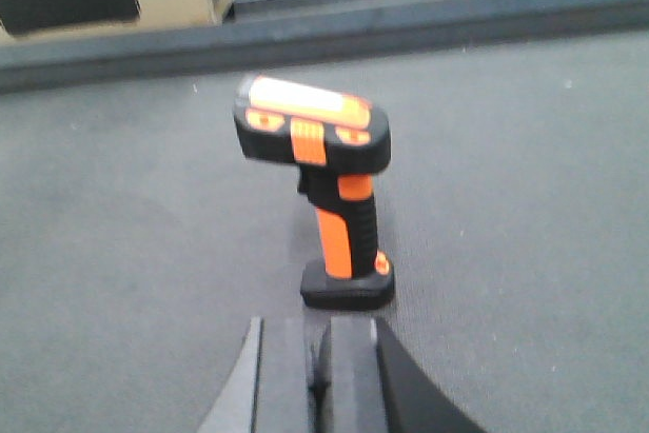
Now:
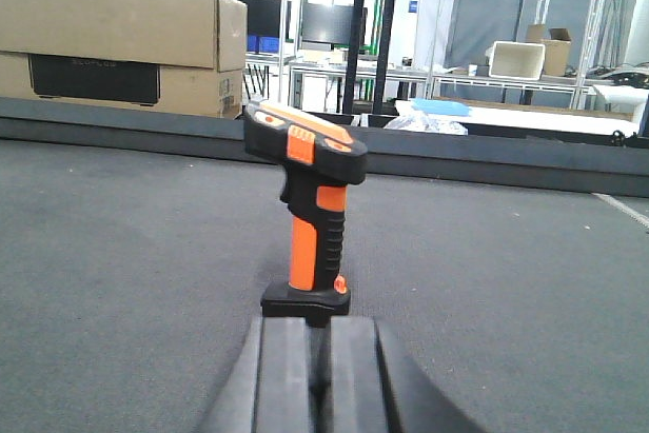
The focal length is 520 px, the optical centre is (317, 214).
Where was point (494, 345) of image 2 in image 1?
[560, 301]
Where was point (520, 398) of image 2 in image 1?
[595, 377]
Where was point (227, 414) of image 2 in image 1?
on the gripper
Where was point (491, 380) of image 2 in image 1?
[561, 357]
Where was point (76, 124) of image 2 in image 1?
[63, 63]
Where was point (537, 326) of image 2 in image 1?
[606, 262]
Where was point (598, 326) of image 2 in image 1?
out of view
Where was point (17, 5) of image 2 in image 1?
out of view
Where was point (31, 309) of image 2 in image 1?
[74, 340]
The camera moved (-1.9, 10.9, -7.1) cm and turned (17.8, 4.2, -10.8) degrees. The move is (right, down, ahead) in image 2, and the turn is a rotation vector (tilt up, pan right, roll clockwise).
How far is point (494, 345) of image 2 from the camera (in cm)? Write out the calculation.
In image 1: (560, 301)
Lens distortion: small
Corrected for the turn = (560, 301) rotated by (-17.8, -4.2, 10.8) degrees = (503, 523)
Disparity in y = 523 - 345 = 178 px
Pixels from centre = 523 - 214 = 309 px
Depth = (focal length * move down - pixels from centre * move ahead) / disparity = (520 * 10.9 - 309 * (-7.1)) / 178 = (5668 - (-2193.9)) / 178 = 7861.9 / 178 = 44.2 cm
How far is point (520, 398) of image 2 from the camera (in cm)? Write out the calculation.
In image 1: (595, 377)
Lens distortion: small
Corrected for the turn = (595, 377) rotated by (-17.8, -4.2, 10.8) degrees = (536, 627)
Disparity in y = 627 - 398 = 229 px
Pixels from centre = 627 - 214 = 413 px
Depth = (focal length * move down - pixels from centre * move ahead) / disparity = (520 * 10.9 - 413 * (-7.1)) / 229 = (5668 - (-2932.3)) / 229 = 8600.3 / 229 = 37.6 cm
